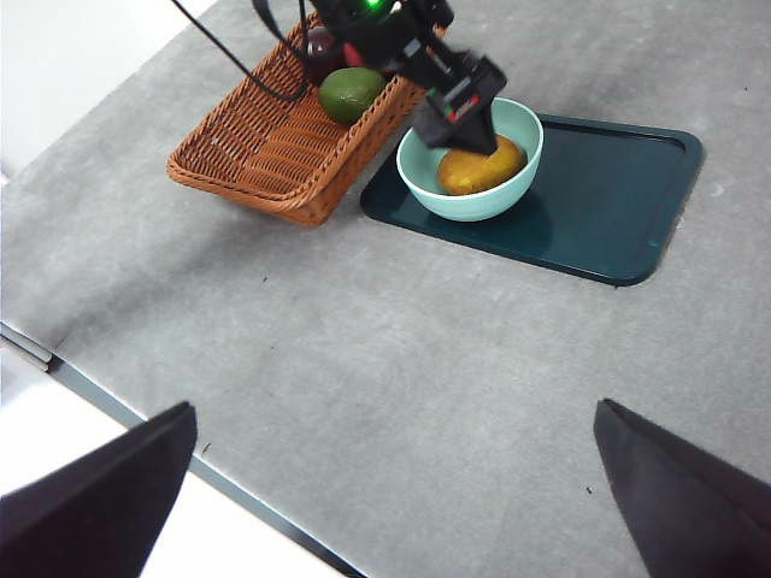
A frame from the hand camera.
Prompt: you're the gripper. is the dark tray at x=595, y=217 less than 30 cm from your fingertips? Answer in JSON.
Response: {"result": false}

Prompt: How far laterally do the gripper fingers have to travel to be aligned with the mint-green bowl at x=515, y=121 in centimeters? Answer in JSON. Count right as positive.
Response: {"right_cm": 10.1}

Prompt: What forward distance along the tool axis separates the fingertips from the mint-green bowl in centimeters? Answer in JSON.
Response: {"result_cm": 37.7}

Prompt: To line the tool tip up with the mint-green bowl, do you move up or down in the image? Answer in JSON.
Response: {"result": "up"}

